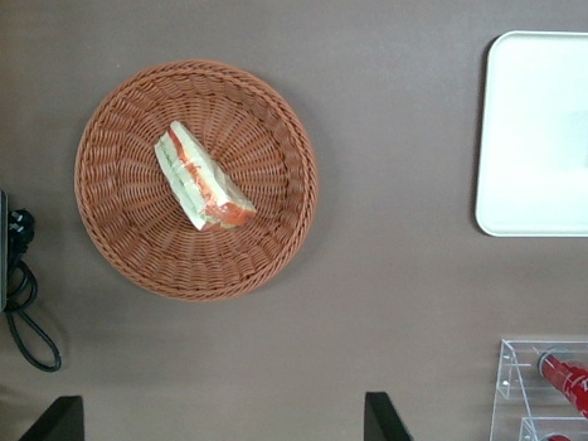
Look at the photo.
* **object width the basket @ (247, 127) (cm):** 29.0
